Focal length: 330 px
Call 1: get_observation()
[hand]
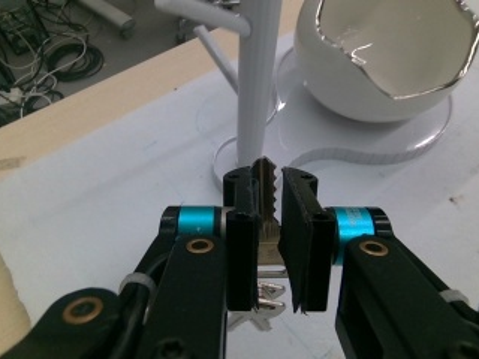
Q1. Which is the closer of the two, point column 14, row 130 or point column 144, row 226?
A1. point column 144, row 226

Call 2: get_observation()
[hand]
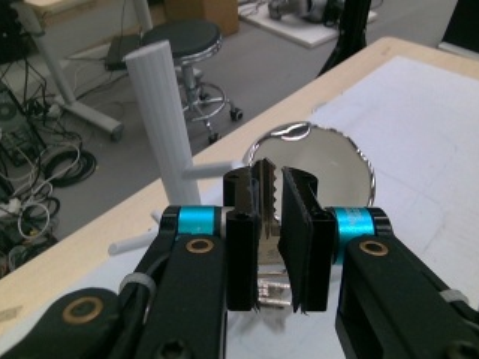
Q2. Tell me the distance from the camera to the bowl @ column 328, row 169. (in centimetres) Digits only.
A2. 36.1

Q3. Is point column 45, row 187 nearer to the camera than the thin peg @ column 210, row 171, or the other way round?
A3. thin peg @ column 210, row 171

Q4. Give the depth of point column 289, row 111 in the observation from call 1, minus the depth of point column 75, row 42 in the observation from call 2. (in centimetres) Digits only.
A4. -134.7

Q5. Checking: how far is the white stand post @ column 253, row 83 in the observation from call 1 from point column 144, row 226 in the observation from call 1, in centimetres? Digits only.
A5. 13.4

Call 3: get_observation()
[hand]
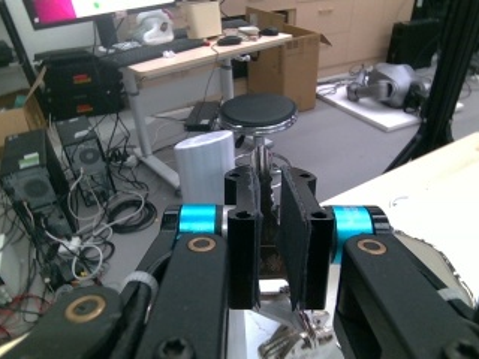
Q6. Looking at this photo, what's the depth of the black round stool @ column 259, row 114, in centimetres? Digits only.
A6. 126.9

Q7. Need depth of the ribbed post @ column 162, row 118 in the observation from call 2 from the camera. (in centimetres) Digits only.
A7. 15.0

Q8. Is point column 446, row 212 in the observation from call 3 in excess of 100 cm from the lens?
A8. No

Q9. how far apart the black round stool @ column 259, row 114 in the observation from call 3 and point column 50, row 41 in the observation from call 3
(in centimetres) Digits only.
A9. 201.4

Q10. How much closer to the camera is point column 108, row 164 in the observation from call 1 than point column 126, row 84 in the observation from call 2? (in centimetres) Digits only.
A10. 166.3

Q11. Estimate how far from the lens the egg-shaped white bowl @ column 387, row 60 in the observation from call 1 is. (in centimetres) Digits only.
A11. 29.6

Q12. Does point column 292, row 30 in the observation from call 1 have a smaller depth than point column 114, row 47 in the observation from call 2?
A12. Yes

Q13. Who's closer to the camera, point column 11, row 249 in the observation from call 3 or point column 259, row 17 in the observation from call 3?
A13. point column 11, row 249 in the observation from call 3

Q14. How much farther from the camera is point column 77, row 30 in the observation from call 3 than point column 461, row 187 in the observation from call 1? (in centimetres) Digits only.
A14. 215.3

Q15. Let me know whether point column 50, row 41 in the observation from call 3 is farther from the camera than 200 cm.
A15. Yes

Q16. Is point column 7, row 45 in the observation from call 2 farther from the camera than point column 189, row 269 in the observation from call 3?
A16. Yes

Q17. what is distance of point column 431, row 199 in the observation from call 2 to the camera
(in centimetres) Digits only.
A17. 40.1

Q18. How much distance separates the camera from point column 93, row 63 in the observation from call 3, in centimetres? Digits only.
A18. 235.5

